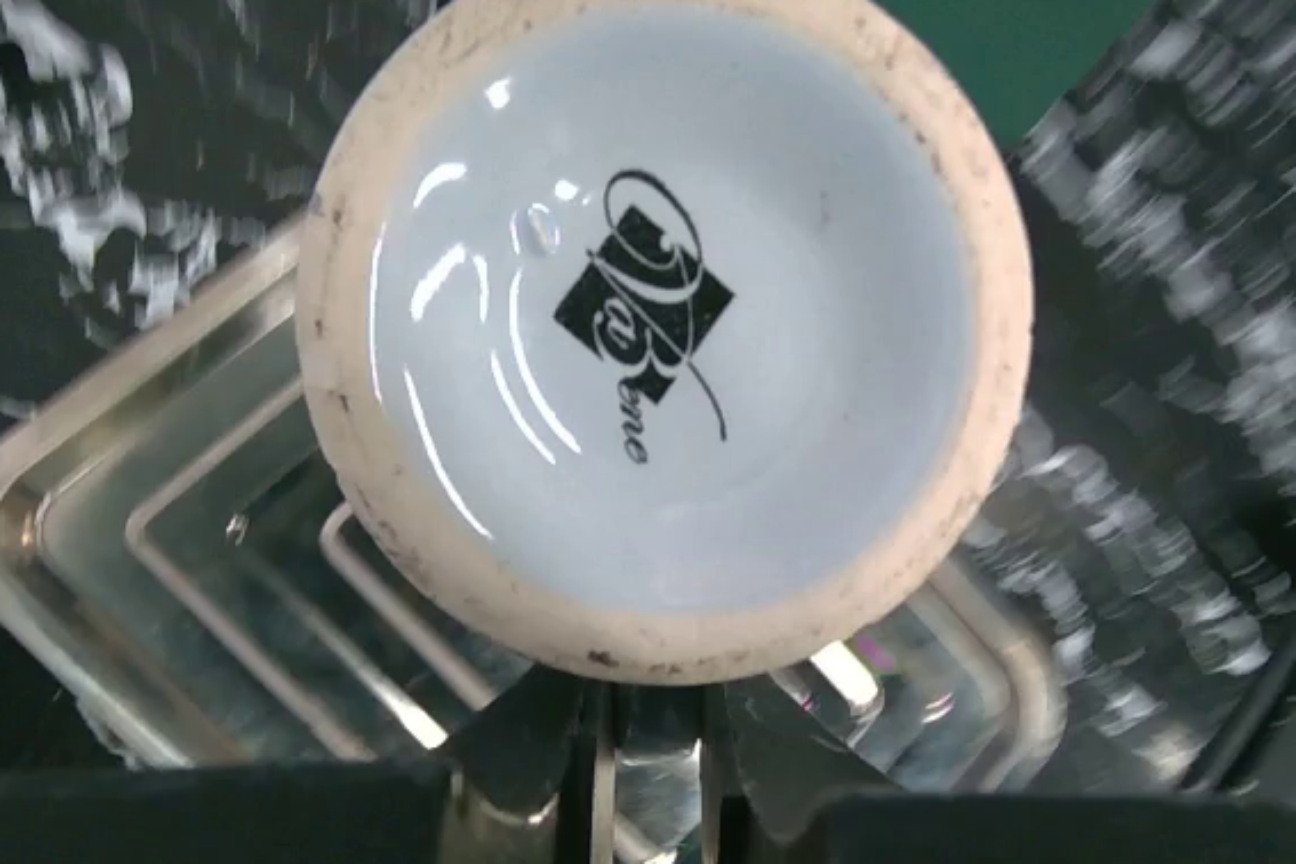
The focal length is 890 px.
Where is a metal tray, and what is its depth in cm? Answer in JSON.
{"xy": [158, 533], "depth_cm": 29.9}
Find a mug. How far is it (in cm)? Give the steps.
Pixel: (661, 323)
Edge pixels: (296, 317), (1029, 317)
Size in the image = 1029 − 296 = 733 px
Physical size ≈ 6.5 cm
Depth = focal length × physical size ÷ size in the image = 890 × 6.5 ÷ 733 = 7.9 cm
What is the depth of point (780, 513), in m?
0.084
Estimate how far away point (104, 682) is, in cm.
28.2
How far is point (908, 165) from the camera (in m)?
0.075
